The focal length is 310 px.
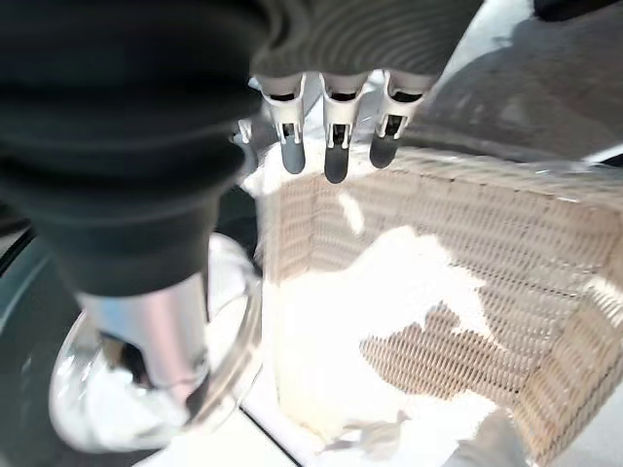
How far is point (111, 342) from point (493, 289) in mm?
346

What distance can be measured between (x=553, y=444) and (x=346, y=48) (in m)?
0.366

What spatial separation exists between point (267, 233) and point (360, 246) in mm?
116

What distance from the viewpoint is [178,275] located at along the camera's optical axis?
0.071 meters

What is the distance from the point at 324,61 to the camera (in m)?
0.073

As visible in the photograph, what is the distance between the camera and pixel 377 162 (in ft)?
0.560

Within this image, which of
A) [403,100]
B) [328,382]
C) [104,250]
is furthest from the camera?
[328,382]

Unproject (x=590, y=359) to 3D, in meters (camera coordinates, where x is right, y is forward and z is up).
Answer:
(0.245, 0.254, -0.093)

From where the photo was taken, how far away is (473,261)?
32.0 cm

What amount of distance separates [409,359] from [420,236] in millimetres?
152

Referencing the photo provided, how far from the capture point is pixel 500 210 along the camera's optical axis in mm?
299

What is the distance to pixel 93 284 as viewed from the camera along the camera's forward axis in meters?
0.067

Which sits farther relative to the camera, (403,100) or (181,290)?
(403,100)

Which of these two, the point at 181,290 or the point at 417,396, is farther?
the point at 417,396

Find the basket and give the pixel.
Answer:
[467,223]

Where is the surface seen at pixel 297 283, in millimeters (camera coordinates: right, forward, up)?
(1, 415, -48)

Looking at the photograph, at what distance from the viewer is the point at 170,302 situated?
0.074 m

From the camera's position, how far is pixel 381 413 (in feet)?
1.304
